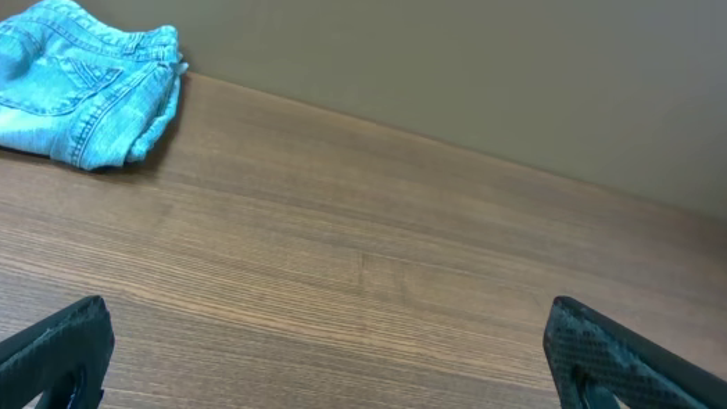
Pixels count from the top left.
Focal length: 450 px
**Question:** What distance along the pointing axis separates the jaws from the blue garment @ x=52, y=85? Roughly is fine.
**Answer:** Roughly 34 centimeters ahead of the tips.

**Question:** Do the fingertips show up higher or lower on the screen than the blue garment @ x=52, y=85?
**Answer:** In the image, the fingertips appear lower than the blue garment @ x=52, y=85.

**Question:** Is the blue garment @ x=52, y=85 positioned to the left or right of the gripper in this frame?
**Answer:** That's left.

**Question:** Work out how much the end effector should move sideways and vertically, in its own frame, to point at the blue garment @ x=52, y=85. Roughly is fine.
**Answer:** It's 27 centimeters left and 5 centimeters down in the gripper's frame.

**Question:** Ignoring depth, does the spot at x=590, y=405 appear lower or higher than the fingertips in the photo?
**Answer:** The spot at x=590, y=405 is lower in the photo.

